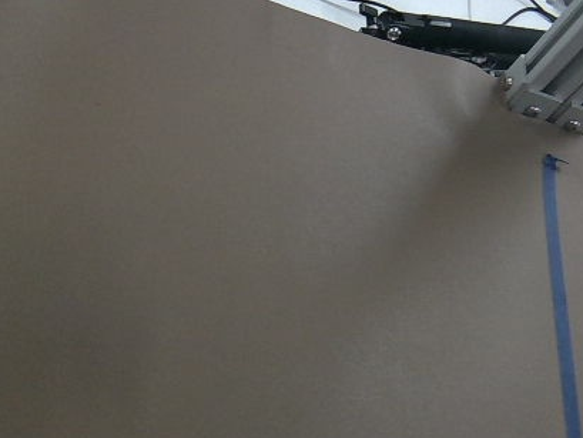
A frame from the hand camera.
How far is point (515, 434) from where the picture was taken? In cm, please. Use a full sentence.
The camera is separated from point (515, 434) by 32.9 cm.
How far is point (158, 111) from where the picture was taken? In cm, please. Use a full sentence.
The camera is separated from point (158, 111) by 36.0 cm.
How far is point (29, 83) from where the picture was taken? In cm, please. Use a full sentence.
The camera is separated from point (29, 83) by 34.5 cm.
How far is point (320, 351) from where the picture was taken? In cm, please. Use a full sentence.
The camera is separated from point (320, 351) by 31.9 cm.
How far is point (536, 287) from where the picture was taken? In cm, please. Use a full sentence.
The camera is separated from point (536, 287) by 38.2 cm.
